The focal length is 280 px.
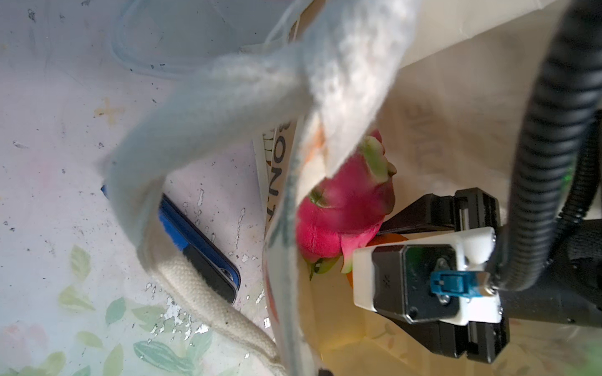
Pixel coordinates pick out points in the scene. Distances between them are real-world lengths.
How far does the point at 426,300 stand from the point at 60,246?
31.0 cm

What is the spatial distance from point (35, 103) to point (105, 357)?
0.747 feet

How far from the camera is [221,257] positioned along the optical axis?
0.967 ft

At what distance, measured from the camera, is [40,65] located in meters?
0.260

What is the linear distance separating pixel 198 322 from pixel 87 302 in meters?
0.103

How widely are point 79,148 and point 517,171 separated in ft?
1.065

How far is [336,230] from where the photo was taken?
0.160m

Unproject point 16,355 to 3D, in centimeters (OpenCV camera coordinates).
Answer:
(-25.7, 14.2, 25.5)

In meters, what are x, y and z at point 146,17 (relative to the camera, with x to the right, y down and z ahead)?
(-0.142, -0.147, 0.282)

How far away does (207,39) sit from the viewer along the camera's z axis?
29.8 cm

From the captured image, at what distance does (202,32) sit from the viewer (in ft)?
0.974

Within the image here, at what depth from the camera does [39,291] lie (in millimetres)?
260

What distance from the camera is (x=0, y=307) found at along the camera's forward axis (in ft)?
0.826

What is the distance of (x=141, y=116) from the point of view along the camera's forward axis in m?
0.282
